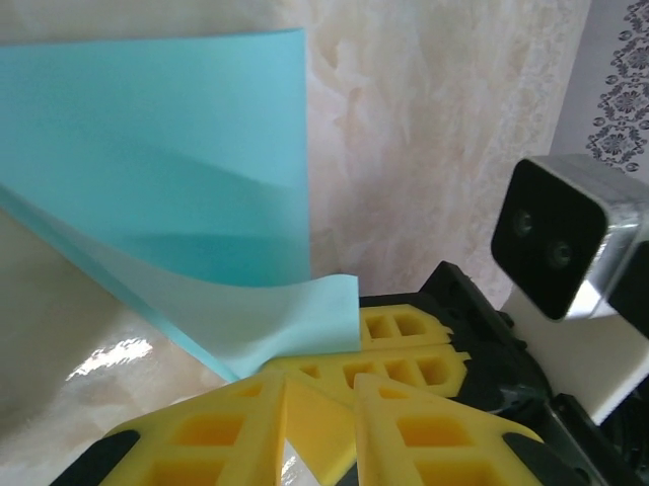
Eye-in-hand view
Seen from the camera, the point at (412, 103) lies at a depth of 183 millimeters.
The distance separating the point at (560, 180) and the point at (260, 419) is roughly 99 millimeters.
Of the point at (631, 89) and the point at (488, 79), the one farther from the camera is the point at (631, 89).
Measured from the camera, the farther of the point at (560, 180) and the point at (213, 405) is the point at (560, 180).
